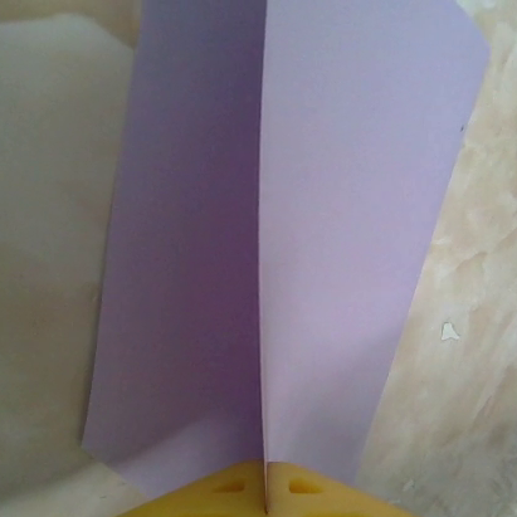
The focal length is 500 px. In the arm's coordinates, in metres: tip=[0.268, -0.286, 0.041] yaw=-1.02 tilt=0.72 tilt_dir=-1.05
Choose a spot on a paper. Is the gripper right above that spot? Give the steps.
Paper: pixel (293, 128)
Where the gripper would land: (192, 421)
Gap right in the picture: about 0.028 m
Gap up in the picture: about 0.059 m
Picture right, in the arm's axes = (cos(yaw), sin(yaw)) = (cos(-1.02), sin(-1.02)) = (0.523, -0.852)
Picture up, in the arm's axes = (-sin(yaw), cos(yaw)) = (0.852, 0.523)
Move = gap right * picture right + gap up * picture up = 0.028 * (0.523, -0.852) + 0.059 * (0.852, 0.523) = (0.065, 0.007) m
Goal = tip + move = (0.268, -0.286) + (0.065, 0.007) = (0.333, -0.279) m
Distance to move = sqrt(0.065^2 + 0.007^2) = 0.065 m
Lined up (within 0.02 m)? 0.065 >= 0.02, so no
